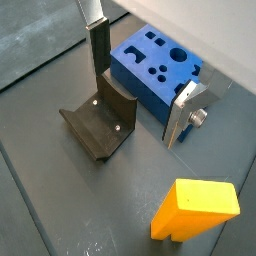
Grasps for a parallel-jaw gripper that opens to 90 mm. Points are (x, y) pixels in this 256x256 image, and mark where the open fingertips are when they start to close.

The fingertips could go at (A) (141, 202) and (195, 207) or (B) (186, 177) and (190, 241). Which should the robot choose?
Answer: B

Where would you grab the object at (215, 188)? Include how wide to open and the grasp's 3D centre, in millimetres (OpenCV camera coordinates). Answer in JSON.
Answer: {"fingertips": [[188, 174], [197, 246]], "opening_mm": 53, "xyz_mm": [69, 61, 158]}

